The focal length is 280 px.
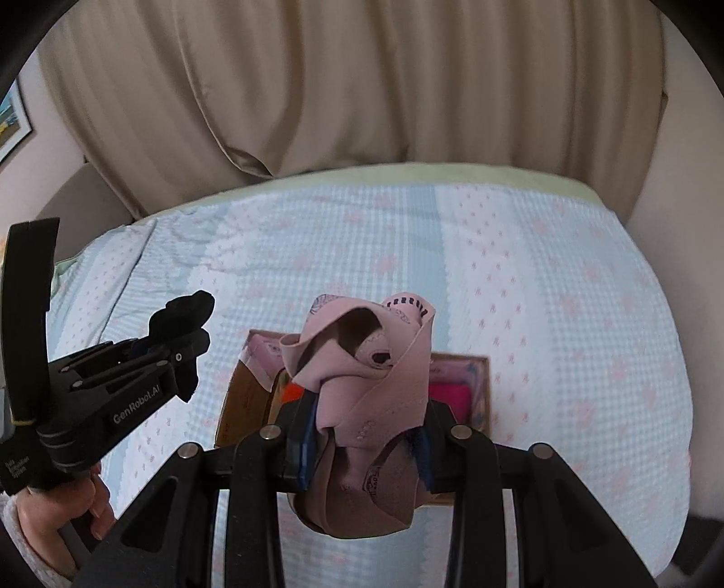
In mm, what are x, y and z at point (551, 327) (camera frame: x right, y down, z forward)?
(312, 31, 378)

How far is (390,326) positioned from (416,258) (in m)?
0.43

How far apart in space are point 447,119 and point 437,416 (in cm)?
77.7

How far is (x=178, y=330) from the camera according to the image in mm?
158

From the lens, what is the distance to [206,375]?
1.439 ft

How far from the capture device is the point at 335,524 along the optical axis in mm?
79

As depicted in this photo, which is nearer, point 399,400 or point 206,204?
point 399,400

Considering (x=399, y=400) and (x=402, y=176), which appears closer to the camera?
(x=399, y=400)

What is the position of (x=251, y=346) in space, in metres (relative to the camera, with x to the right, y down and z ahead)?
(-0.148, 0.052, 0.354)

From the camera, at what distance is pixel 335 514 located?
79mm

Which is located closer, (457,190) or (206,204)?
(457,190)

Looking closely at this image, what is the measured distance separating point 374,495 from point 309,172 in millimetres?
853

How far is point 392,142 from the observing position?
693 mm

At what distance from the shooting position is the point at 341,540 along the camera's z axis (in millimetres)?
269

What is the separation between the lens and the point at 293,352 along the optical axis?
10.1cm

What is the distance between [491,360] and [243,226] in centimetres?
64.4

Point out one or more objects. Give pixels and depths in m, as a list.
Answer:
- pink cloth (367, 407): 0.082 m

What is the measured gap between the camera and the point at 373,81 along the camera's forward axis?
0.53 meters
